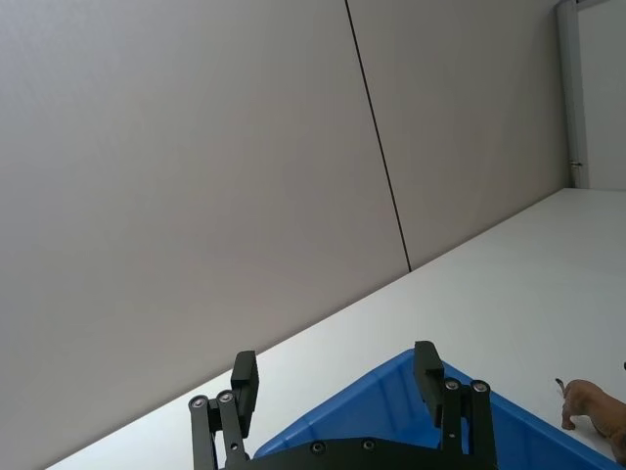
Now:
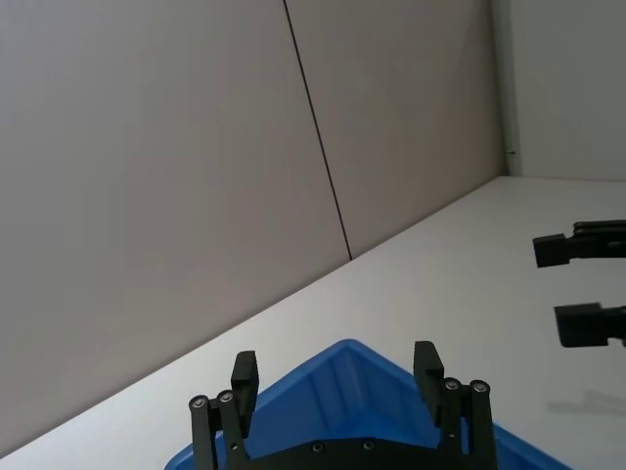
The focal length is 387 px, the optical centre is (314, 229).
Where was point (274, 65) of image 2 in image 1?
[340, 83]
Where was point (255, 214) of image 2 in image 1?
[320, 225]
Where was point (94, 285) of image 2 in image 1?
[176, 288]
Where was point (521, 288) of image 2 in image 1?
[592, 305]
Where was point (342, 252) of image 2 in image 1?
[402, 263]
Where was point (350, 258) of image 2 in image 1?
[410, 269]
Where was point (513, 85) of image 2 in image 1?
[581, 94]
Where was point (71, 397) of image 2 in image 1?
[155, 388]
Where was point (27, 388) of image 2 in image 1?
[120, 377]
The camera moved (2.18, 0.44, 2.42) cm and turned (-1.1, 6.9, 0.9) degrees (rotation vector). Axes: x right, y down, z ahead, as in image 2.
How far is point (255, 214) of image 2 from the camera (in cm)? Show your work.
In image 1: (320, 225)
Lens distortion: small
With the camera's turn undone = (320, 225) rotated by (1.1, -6.9, -0.9) degrees = (273, 218)
Parallax in x = 273 − 255 = 18 px
Pixels from centre = 273 − 314 = -41 px
Depth = (focal length × move right − pixels from centre × move ahead) / parallax = (387 × 2.18 − (-41) × 2.42) / 18 = (843.66 − (-99.22)) / 18 = 942.88 / 18 = 52.4 cm
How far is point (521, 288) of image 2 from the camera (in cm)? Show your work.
In image 1: (592, 305)
Lens distortion: small
With the camera's turn undone = (592, 305) rotated by (1.1, -6.9, -0.9) degrees = (527, 288)
Parallax in x = 527 − 521 = 6 px, too small to triangulate
Depth ≈ 45.3 cm
